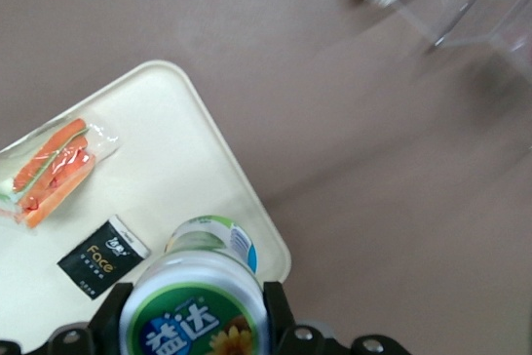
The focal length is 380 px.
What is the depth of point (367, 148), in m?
0.383
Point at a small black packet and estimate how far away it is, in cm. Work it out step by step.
Location: (113, 250)
Edges: (75, 282), (132, 234)
Apparent size = √((132 − 75)² + (282 − 234)²) = 75 px
Physical size ≈ 7.5 cm
Depth = focal length × physical size ÷ apparent size = 380 × 7.5 ÷ 75 = 38.0 cm
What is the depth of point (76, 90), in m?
0.373
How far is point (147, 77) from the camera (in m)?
0.369
